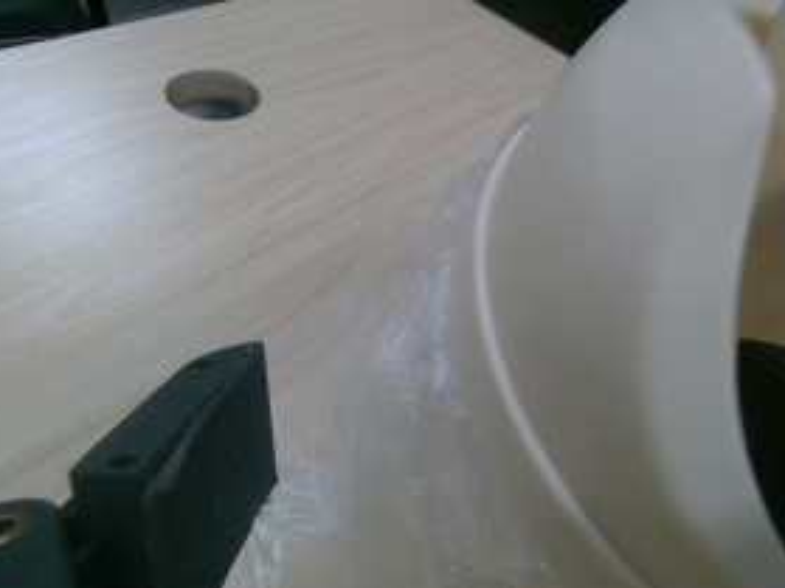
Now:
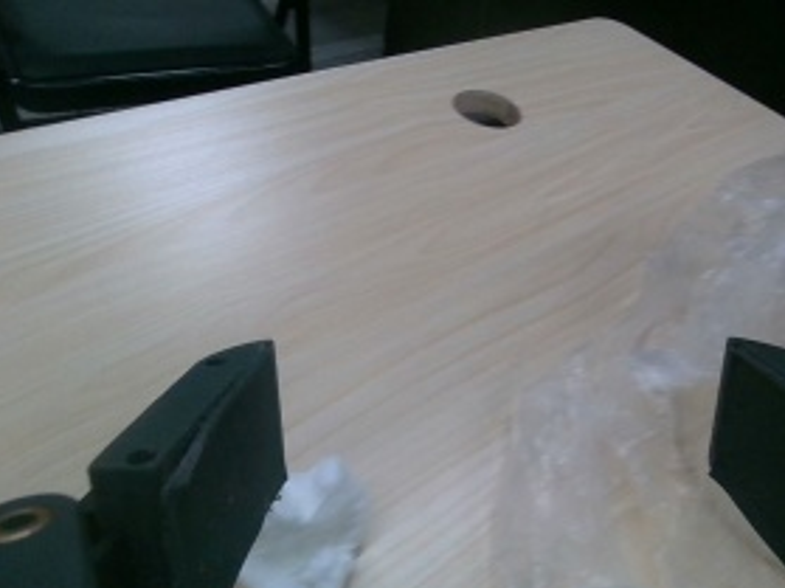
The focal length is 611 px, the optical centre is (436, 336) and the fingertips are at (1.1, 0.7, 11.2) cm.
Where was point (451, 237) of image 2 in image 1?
[115, 287]
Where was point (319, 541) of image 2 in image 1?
out of view
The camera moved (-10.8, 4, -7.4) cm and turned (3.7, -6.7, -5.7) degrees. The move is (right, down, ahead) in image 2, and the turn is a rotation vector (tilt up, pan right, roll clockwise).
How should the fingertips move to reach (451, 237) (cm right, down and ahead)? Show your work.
In image 1: (115, 287)
Lens distortion: small
With the camera's turn undone = (115, 287) rotated by (-3.7, 6.7, 5.7) degrees = (206, 302)
Disparity in x = 206 - 451 = -245 px
Pixels from centre = 206 - 436 = -230 px
Depth = (focal length * move right - pixels from centre * move ahead) / disparity = (611 * (-10.8) - (-230) * (-7.4)) / (-245) = (-6598.8 - 1702) / (-245) = -8300.8 / (-245) = 33.9 cm
Right of the camera = (x - centre x) * depth / focal length = (451 - 436) * 33.9 / 611 = 0.8 cm
Down from the camera = (y - centre y) * depth / focal length = (237 - 336) * 33.9 / 611 = -5.5 cm
From the fingertips = (right, down, depth) - fingertips = (0.8, -5.5, 33.9) - (1.1, 0.7, 11.2) = (-0.3, -6.2, 22.7) cm
Between the fingers? no
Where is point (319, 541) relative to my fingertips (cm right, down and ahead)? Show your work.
In image 1: out of view, so can't triangulate
Depth: about 19.0 cm
Right of the camera = (x - centre x) * depth / focal length = (319 - 436) * 19.0 / 611 = -3.6 cm
Down from the camera = (y - centre y) * depth / focal length = (541 - 336) * 19.0 / 611 = 6.4 cm
From the fingertips = (right, down, depth) - fingertips = (-3.6, 6.4, 19.0) - (1.1, 0.7, 11.2) = (-4.7, 5.7, 7.8) cm
Between the fingers? no
